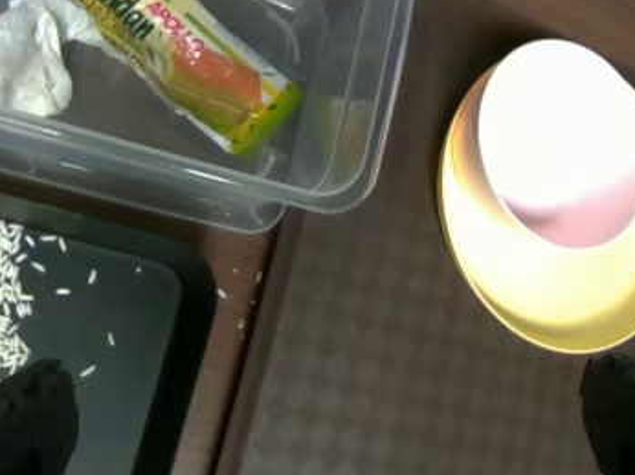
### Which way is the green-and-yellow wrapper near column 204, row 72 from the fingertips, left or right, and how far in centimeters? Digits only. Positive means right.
-6

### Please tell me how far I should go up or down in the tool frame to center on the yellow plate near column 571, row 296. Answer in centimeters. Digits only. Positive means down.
+16

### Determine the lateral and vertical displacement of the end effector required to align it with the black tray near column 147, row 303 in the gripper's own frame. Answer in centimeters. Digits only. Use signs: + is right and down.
(-9, +11)

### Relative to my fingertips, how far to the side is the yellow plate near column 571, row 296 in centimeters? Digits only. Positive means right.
+15

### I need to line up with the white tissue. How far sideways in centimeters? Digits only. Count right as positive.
-13

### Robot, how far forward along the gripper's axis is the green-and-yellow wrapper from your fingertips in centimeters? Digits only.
22

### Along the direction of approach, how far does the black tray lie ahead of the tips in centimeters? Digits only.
16

